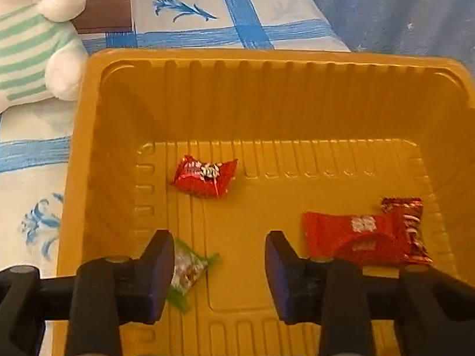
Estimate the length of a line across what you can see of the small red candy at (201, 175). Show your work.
Physical size ≈ 3.7 cm
Edge pixels: (175, 173), (231, 179)
Size in pixels = √((231 − 175)² + (179 − 173)²) = 56 px
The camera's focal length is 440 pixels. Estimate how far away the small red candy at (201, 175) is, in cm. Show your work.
Distance from the camera = focal length × physical size / size in pixels = 440 × 3.7 / 56 = 29.1 cm
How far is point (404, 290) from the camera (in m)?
0.08
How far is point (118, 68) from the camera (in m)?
0.27
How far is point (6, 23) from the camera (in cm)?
26.7
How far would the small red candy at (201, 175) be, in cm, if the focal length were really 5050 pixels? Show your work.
Distance from the camera = focal length × physical size / size in pixels = 5050 × 3.7 / 56 = 333.7 cm
